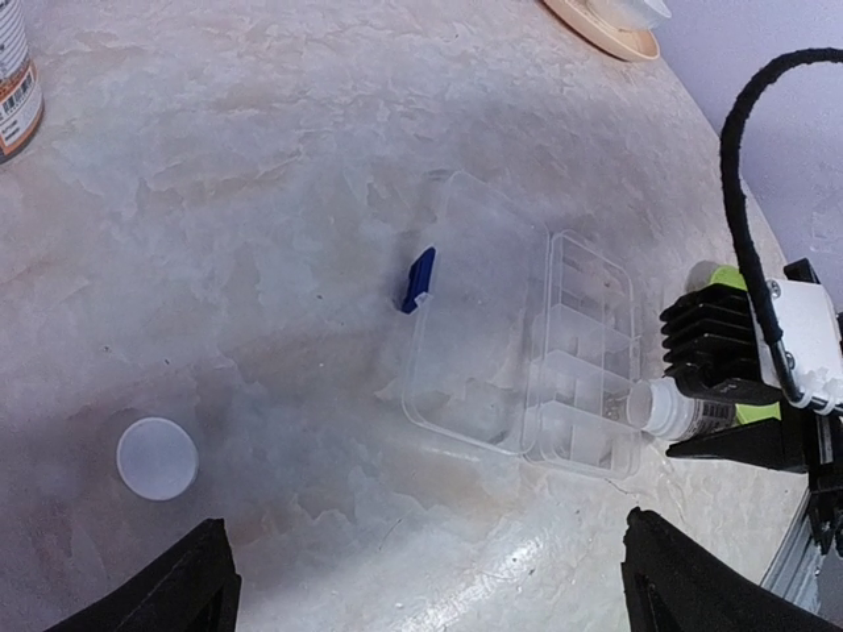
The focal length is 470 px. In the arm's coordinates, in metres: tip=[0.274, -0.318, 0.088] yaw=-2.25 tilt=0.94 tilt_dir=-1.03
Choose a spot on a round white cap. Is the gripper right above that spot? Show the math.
Round white cap: pixel (157, 457)
Spot straight below the gripper: (336, 530)
Offset right in the image: about -0.067 m
Offset up in the image: about 0.022 m
Image right, in the arm's axes = (cos(yaw), sin(yaw)) = (cos(-2.25), sin(-2.25)) = (-0.628, -0.778)
Image up, in the arm's axes = (-sin(yaw), cos(yaw)) = (0.778, -0.628)
Move = offset right * image right + offset up * image up = -0.067 * (-0.628, -0.778) + 0.022 * (0.778, -0.628) = (0.059, 0.038) m
Goal = tip + move = (0.274, -0.318) + (0.059, 0.038) = (0.333, -0.280) m
Distance to move = sqrt(0.059^2 + 0.038^2) = 0.070 m
Lined up (within 0.02 m)? 0.070 >= 0.02, so no
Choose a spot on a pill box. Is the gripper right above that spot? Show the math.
Pill box: pixel (580, 361)
Spot straight below the gripper: (336, 530)
Offset right in the image: about 0.130 m
Offset up in the image: about 0.082 m
Image right, in the arm's axes = (cos(yaw), sin(yaw)) = (cos(-2.25), sin(-2.25)) = (-0.628, -0.778)
Image up, in the arm's axes = (-sin(yaw), cos(yaw)) = (0.778, -0.628)
Move = offset right * image right + offset up * image up = 0.130 * (-0.628, -0.778) + 0.082 * (0.778, -0.628) = (-0.018, -0.153) m
Goal = tip + move = (0.274, -0.318) + (-0.018, -0.153) = (0.256, -0.471) m
Distance to move = sqrt((-0.018)^2 + (-0.153)^2) = 0.154 m
Lined up (within 0.02 m)? 0.154 >= 0.02, so no
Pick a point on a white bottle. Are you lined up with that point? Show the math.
White bottle: pixel (673, 410)
Spot straight below the gripper: (336, 530)
Offset right in the image: about 0.146 m
Offset up in the image: about 0.045 m
Image right, in the arm's axes = (cos(yaw), sin(yaw)) = (cos(-2.25), sin(-2.25)) = (-0.628, -0.778)
Image up, in the arm's axes = (-sin(yaw), cos(yaw)) = (0.778, -0.628)
Move = offset right * image right + offset up * image up = 0.146 * (-0.628, -0.778) + 0.045 * (0.778, -0.628) = (-0.057, -0.142) m
Goal = tip + move = (0.274, -0.318) + (-0.057, -0.142) = (0.217, -0.460) m
Distance to move = sqrt((-0.057)^2 + (-0.142)^2) = 0.153 m
Lined up (within 0.02 m)? 0.153 >= 0.02, so no
